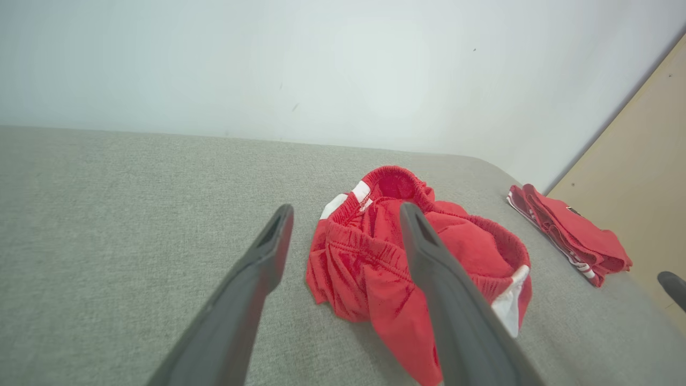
In this image, the depth of the spot at pixel (151, 288) is roughly 6.4 inches.
The front-to-back separation from the garment seen at (375, 258) back to the spot at pixel (582, 89) is 24.2 inches.
Relative to the camera, the spot at pixel (512, 283) sits at a depth of 6.6 inches.
Along the camera's viewing axis, the jersey seen at (568, 235) is 13.9 inches out.
The camera is separated from the spot at pixel (196, 77) by 16.2 inches.
From the look of it, the spot at pixel (213, 78) is 16.6 inches from the camera.
The depth of the spot at pixel (90, 225) is 7.1 inches.
The spot at pixel (247, 284) is at a depth of 2.8 inches.
